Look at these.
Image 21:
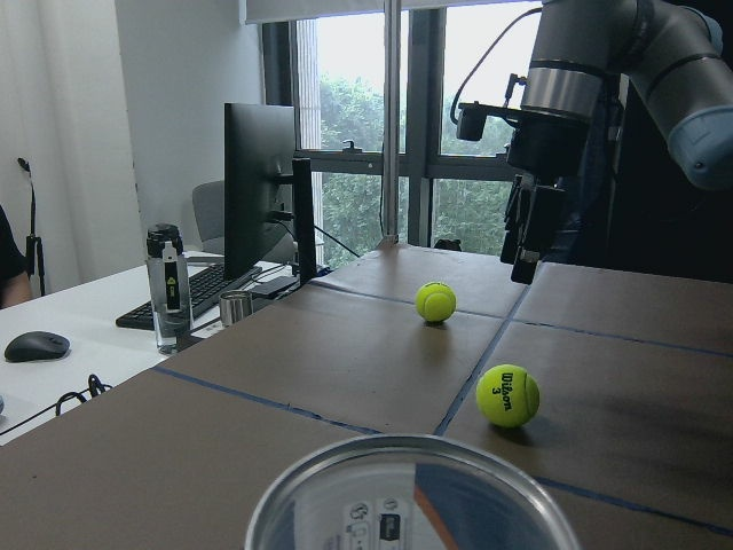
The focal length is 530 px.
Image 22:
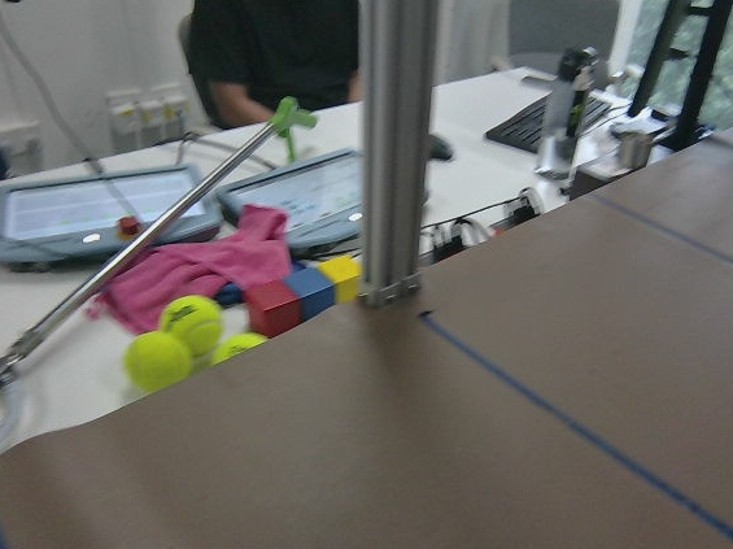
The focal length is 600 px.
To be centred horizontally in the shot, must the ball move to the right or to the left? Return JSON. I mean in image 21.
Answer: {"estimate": "left"}
